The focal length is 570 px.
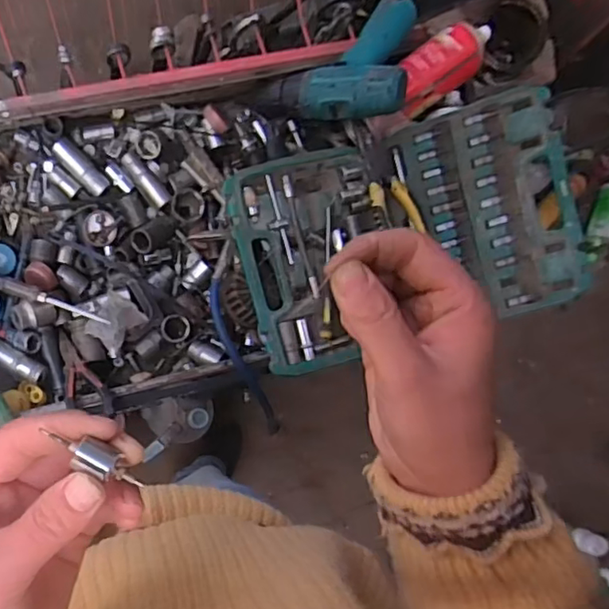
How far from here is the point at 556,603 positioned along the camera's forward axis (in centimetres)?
29.5

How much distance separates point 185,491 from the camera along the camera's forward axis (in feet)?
1.509

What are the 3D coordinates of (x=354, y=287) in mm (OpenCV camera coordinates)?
(19, -4, 274)

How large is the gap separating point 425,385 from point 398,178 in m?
0.520

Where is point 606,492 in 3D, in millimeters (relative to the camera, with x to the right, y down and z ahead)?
(874, 584, 1849)

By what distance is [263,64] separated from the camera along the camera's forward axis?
756 mm

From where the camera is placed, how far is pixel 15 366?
2.050ft

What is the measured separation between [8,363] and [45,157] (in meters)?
0.253

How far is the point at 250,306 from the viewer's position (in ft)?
2.301

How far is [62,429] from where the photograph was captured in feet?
0.673

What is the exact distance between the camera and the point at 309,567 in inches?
13.09

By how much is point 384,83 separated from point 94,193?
34.2 cm

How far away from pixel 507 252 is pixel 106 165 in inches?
19.12

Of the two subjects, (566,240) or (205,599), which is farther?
(566,240)

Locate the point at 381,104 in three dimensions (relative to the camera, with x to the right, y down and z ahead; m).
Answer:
(0.070, -0.201, 0.707)

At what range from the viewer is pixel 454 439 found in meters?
0.276

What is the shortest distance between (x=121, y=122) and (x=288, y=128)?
20.4 centimetres

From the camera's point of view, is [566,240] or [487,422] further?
[566,240]

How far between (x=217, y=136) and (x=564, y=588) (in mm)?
631

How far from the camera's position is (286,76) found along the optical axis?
0.753 m
